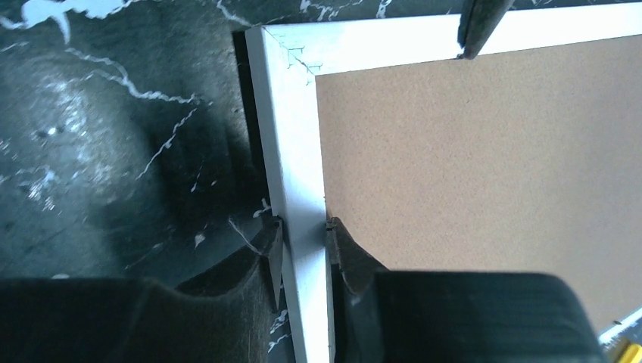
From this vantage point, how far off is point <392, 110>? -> I'd estimate 16.1 cm.
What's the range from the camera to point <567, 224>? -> Looks like 26.7 cm.
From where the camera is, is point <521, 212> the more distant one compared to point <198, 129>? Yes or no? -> yes
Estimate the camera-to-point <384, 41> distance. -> Close to 14.4 cm.
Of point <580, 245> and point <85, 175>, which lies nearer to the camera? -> That would be point <85, 175>.
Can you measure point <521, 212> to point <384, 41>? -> It comes to 16.8 cm.
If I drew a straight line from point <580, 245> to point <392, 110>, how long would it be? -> I'd say 24.8 cm.
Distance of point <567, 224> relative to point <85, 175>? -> Just about 32.7 cm.
